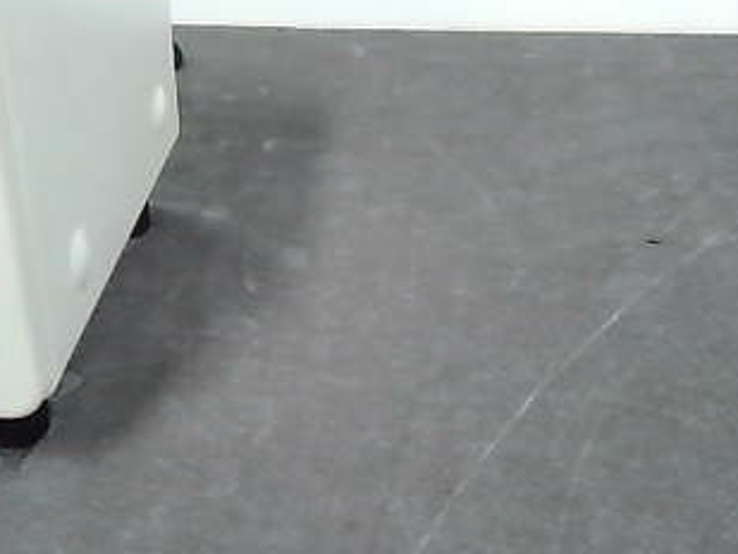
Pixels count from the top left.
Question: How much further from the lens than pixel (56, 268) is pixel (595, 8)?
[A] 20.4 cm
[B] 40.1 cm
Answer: [B]

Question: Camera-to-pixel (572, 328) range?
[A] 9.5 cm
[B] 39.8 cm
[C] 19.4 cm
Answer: [B]

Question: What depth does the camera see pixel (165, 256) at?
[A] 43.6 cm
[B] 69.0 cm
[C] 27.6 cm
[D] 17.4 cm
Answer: [A]

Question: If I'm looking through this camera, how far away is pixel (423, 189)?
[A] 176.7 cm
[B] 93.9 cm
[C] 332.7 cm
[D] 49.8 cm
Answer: [D]

